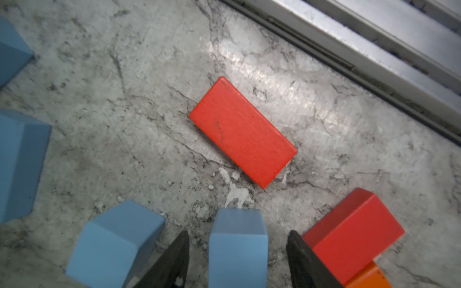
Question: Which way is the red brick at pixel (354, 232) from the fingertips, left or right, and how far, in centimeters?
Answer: Right 6.7 cm

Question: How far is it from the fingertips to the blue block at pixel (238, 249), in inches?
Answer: 0.7 in

